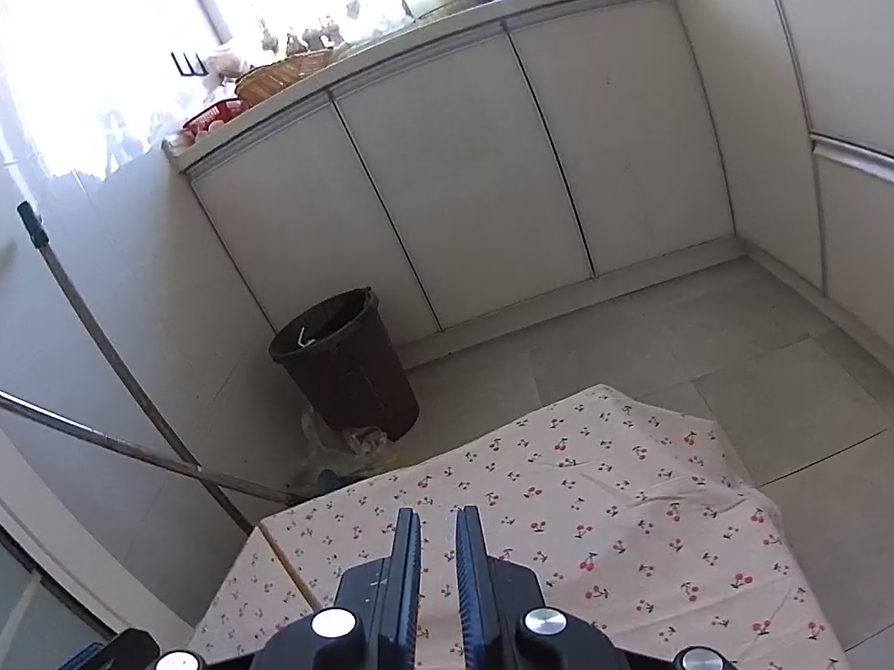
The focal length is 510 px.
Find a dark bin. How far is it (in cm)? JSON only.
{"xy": [337, 353], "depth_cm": 96.7}
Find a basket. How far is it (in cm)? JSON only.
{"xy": [264, 79], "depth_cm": 98.1}
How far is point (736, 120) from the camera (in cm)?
80.6
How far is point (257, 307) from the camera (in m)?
1.207
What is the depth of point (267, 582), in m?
0.520
